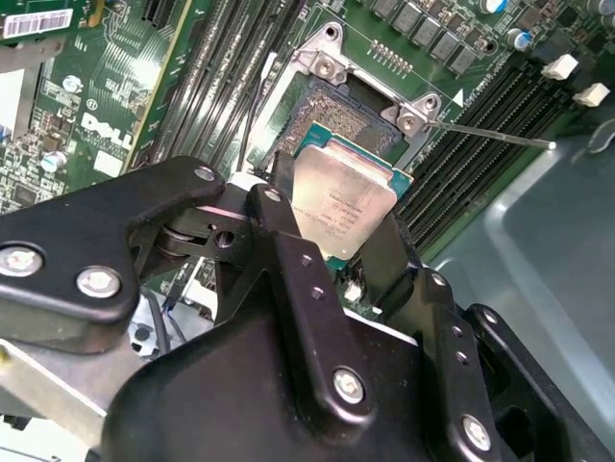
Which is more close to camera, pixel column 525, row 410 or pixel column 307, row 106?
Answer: pixel column 525, row 410
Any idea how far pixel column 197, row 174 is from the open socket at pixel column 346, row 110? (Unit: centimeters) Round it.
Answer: 10
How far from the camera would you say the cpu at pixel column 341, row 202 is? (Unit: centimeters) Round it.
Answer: 15
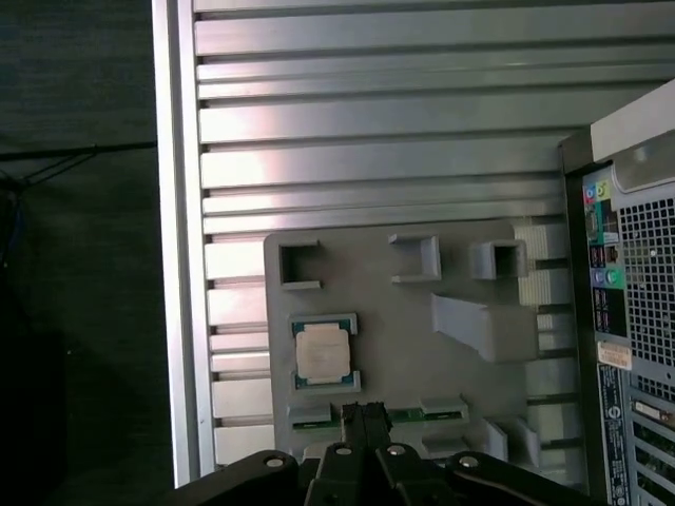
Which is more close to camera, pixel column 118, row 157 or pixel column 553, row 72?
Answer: pixel column 553, row 72
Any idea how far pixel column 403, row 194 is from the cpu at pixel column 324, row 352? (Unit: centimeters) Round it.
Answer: 15
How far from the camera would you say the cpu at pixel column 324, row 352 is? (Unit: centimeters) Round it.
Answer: 34
